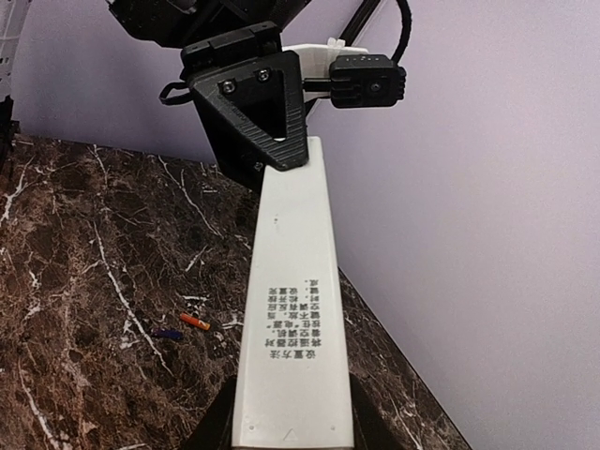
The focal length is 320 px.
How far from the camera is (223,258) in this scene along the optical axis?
0.564m

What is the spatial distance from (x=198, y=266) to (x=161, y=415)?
0.263 metres

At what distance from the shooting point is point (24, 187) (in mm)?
411

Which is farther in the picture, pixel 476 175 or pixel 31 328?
pixel 476 175

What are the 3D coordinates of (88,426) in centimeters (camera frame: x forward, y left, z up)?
(23.8, 20.6, -20.4)

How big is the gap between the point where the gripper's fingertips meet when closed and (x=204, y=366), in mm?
332

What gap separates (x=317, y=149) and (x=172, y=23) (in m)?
0.176

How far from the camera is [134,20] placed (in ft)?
0.706

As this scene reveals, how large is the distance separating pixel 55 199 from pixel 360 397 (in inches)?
21.78

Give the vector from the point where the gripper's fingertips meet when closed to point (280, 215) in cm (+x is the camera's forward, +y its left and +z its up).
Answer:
(3.2, 0.4, 5.6)

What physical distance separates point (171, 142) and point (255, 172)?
67.7 centimetres

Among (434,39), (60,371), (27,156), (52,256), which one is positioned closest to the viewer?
(60,371)

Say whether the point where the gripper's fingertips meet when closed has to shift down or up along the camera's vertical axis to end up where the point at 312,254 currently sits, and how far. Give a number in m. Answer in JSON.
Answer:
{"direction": "up", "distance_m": 0.042}

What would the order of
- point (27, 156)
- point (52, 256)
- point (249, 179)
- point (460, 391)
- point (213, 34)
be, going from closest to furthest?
point (249, 179), point (213, 34), point (52, 256), point (27, 156), point (460, 391)

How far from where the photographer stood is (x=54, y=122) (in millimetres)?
559

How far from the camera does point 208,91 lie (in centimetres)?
16.2

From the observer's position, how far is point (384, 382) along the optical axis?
518mm

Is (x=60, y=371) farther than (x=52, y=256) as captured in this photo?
No

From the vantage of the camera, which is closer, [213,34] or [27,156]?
[213,34]

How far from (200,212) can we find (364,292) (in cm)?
41.4

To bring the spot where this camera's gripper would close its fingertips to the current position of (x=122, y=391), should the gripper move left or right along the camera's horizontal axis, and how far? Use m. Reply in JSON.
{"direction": "left", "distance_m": 0.187}

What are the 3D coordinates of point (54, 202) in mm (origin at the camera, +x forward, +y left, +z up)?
(432, 390, 39)

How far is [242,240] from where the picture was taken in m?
0.640

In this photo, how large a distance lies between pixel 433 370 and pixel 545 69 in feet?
2.171

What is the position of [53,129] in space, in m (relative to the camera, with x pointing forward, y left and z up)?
(0.567, 0.534, 0.216)

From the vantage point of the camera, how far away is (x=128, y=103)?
0.636 meters

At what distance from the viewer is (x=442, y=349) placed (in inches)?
22.91
